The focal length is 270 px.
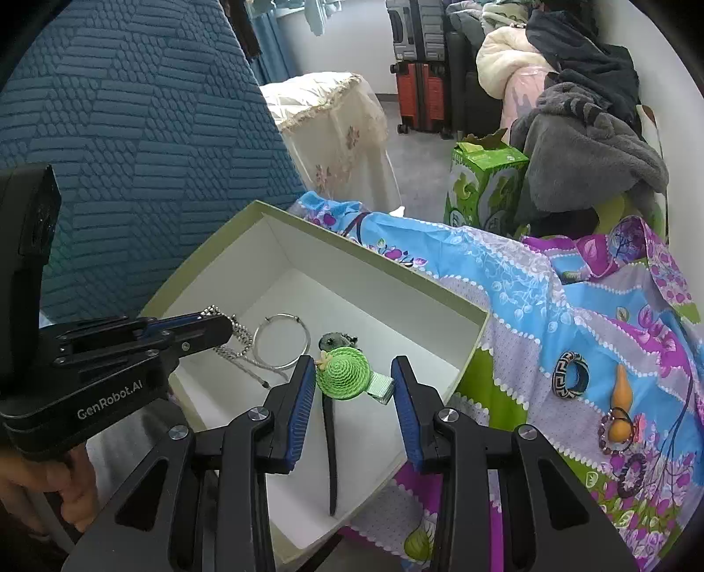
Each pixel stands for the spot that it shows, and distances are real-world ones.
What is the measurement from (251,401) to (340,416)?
0.310 ft

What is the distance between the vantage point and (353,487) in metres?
0.19

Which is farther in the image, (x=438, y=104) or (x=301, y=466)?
(x=438, y=104)

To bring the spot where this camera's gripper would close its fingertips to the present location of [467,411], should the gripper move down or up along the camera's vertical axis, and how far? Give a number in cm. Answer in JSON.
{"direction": "down", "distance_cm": 5.8}

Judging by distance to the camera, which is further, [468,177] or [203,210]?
[468,177]

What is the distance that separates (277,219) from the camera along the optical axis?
24.9 cm

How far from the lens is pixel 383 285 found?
0.21 m

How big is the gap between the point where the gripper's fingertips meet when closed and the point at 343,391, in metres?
0.03

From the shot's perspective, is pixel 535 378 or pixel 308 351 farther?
pixel 308 351

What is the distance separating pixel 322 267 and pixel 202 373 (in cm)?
18.9

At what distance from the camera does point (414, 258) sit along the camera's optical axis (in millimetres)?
306

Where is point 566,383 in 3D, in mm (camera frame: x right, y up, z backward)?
(210, -87, -188)

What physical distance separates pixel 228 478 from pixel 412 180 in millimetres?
1205

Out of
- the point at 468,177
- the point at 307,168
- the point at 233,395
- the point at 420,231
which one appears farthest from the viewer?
the point at 468,177

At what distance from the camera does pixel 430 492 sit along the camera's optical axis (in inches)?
6.36

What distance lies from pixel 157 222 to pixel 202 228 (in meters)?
0.06

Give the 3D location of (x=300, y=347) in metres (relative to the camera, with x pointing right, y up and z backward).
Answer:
(-0.051, -0.056, -0.275)

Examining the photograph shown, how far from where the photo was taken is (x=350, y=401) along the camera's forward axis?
23.3cm

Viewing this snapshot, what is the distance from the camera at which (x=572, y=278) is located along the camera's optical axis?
0.36 meters

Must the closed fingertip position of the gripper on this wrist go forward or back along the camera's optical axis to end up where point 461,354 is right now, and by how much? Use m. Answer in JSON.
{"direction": "forward", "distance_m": 0.067}

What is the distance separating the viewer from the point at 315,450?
0.692 feet

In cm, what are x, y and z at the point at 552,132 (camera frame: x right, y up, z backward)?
(42.4, 33.6, -36.6)

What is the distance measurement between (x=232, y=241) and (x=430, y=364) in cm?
23.0

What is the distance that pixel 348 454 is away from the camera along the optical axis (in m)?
0.20

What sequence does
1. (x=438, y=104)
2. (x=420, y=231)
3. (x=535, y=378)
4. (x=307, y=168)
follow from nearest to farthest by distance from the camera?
1. (x=535, y=378)
2. (x=420, y=231)
3. (x=307, y=168)
4. (x=438, y=104)

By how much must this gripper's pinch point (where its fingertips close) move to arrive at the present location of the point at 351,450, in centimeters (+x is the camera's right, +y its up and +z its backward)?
(0.0, -10.0, -7.7)

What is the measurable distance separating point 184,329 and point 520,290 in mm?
308
